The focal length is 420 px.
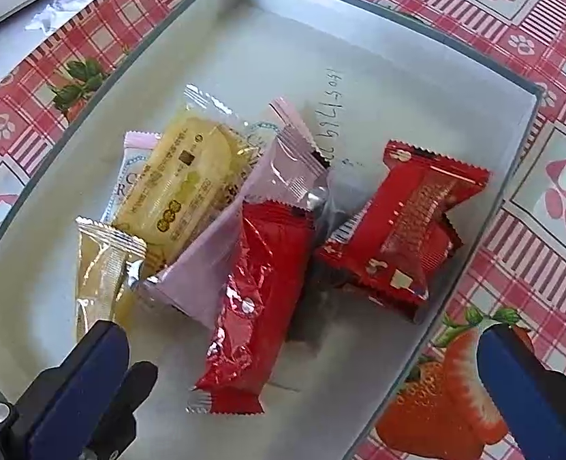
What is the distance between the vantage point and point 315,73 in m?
0.229

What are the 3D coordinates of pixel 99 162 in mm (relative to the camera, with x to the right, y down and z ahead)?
(-110, -39, 232)

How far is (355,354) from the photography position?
0.599 feet

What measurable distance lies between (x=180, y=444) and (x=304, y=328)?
0.279 ft

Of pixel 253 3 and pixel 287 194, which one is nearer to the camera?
pixel 287 194

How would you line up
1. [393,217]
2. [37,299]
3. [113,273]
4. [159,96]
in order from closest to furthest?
[393,217] < [113,273] < [37,299] < [159,96]

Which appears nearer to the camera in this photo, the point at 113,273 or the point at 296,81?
the point at 113,273

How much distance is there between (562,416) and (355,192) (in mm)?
153

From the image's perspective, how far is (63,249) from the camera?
221mm

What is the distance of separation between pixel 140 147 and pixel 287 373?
0.444 ft

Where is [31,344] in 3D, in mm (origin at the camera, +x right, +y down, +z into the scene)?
(-146, 69, 207)

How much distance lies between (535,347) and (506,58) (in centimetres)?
17.4

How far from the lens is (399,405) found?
0.579 feet

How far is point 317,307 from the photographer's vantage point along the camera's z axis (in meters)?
0.190

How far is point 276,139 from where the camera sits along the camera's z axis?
0.179 metres

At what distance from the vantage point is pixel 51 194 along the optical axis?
214 mm

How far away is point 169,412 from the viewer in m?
0.187

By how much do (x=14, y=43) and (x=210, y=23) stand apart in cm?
126.7

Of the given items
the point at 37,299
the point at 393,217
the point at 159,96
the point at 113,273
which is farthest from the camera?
the point at 159,96

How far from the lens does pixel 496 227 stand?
0.193 metres

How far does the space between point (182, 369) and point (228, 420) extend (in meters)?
0.033

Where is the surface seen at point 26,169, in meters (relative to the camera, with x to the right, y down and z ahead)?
(-0.168, -0.037, 0.235)

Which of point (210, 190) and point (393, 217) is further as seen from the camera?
point (210, 190)
